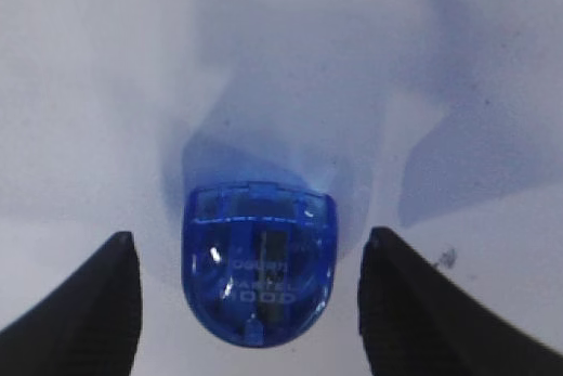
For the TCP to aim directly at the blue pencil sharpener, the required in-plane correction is 0.1 inches to the right and 0.2 inches down.
